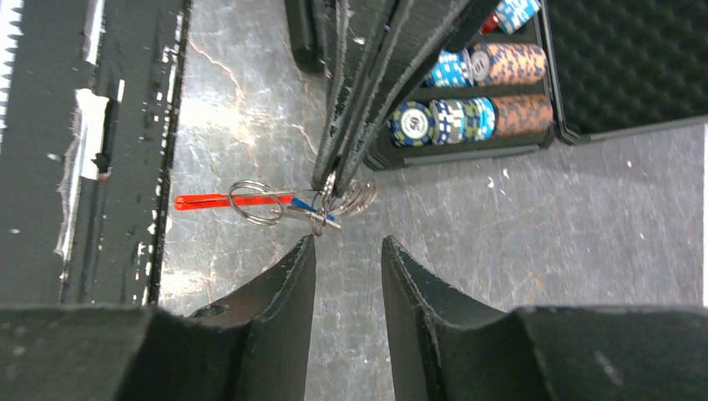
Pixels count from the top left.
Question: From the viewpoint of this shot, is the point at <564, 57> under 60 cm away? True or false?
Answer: true

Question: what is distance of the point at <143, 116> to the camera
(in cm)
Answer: In this image, the depth of the point at <143, 116> is roughly 30.8 cm.

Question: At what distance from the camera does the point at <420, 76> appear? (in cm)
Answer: The point at <420, 76> is at a depth of 15.0 cm.

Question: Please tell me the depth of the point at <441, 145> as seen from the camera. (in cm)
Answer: From the lens, the point at <441, 145> is about 33.2 cm away.

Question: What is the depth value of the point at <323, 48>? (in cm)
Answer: The point at <323, 48> is at a depth of 33.5 cm.

